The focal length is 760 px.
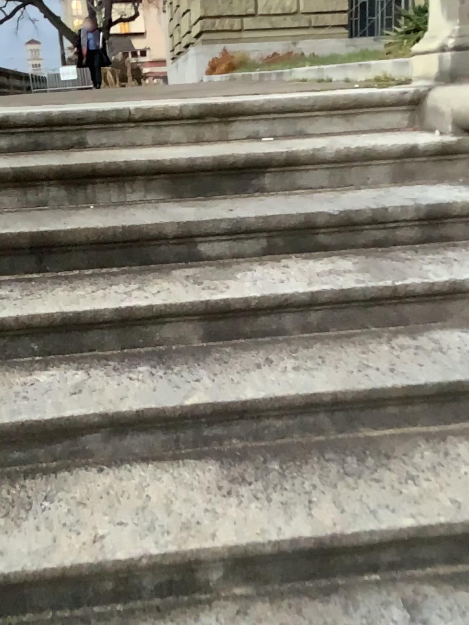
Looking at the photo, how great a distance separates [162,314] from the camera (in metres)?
2.07

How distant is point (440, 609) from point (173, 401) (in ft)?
2.27

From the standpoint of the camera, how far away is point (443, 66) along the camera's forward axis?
9.92ft

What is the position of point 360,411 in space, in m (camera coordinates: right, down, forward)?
(0.29, 0.23, 1.78)

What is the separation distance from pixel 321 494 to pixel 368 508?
0.34ft

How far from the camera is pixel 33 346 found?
1.97 meters

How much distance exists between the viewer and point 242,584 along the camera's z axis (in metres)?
1.51

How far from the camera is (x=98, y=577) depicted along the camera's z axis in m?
1.48

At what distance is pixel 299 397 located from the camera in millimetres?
1726

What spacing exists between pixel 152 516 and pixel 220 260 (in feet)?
2.87

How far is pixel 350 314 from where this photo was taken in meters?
2.07

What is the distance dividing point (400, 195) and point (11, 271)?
3.78 feet

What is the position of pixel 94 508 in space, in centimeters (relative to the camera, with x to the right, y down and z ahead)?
(-28, 39, 153)

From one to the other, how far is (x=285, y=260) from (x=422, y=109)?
102 cm

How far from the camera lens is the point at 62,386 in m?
1.78

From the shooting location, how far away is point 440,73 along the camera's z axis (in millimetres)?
3030

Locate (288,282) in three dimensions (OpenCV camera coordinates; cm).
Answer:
(15, -8, 204)
